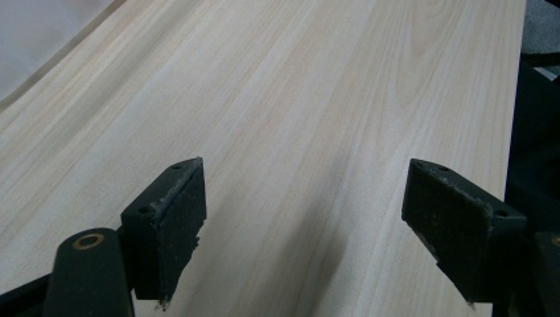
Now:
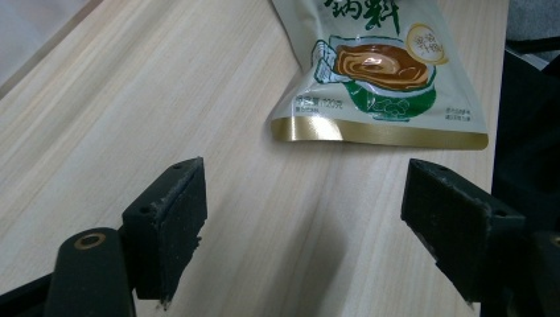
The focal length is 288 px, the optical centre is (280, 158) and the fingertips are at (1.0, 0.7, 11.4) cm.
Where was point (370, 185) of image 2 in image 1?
[386, 180]
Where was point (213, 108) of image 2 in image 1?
[237, 100]
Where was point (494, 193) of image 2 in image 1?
[507, 197]
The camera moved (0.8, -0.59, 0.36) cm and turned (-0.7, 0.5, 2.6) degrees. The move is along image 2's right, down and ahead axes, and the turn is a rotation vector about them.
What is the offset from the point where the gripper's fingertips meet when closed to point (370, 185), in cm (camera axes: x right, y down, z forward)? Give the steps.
Match in image 1: (386, 180)
Lens distortion: small
Corrected for the turn = (386, 180) rotated by (0.7, -0.5, -2.6) degrees = (384, 172)
Shift in x = 384 - 370 = 14 px
Pixels from centre = 384 - 280 = 104 px
Depth = (focal length · move right - pixels from centre · move ahead) / shift = (288 · 0.8 - 104 · 0.36) / 14 = (230.4 - 37.44) / 14 = 192.96 / 14 = 13.8 cm
Right of the camera = (x - centre x) · depth / focal length = (370 - 280) · 13.8 / 288 = 4.3 cm
Down from the camera = (y - centre y) · depth / focal length = (185 - 158) · 13.8 / 288 = 1.3 cm
From the fingertips = (right, down, depth) - fingertips = (4.3, 1.3, 13.8) - (1.0, 0.7, 11.4) = (3.3, 0.6, 2.4) cm
Between the fingers? no
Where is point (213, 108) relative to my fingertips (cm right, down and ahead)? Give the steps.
Match in image 1: (237, 100)
Lens distortion: small
Corrected for the turn = (237, 100) rotated by (0.7, -0.5, -2.6) degrees = (232, 98)
Shift in x = 232 - 213 = 19 px
Pixels from centre = 232 - 280 = -48 px
Depth = (focal length · move right - pixels from centre · move ahead) / shift = (288 · 0.8 - (-48) · 0.36) / 19 = (230.4 - (-17.28)) / 19 = 247.68 / 19 = 13.0 cm
Right of the camera = (x - centre x) · depth / focal length = (213 - 280) · 13.0 / 288 = -3.0 cm
Down from the camera = (y - centre y) · depth / focal length = (108 - 158) · 13.0 / 288 = -2.3 cm
From the fingertips = (right, down, depth) - fingertips = (-3.0, -2.3, 13.0) - (1.0, 0.7, 11.4) = (-4.0, -3.0, 1.6) cm
Between the fingers? no
